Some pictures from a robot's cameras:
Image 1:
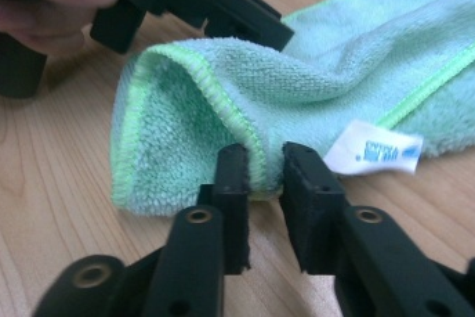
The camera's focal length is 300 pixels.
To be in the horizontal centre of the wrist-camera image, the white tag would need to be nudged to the left.
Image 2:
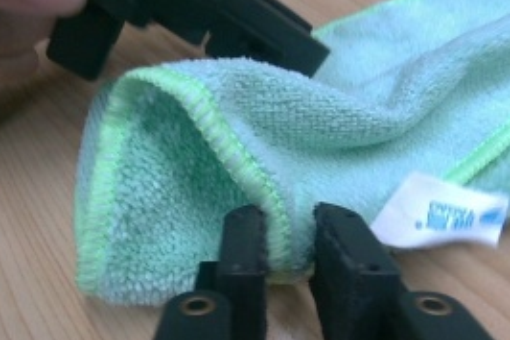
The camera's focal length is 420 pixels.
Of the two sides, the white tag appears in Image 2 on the right.
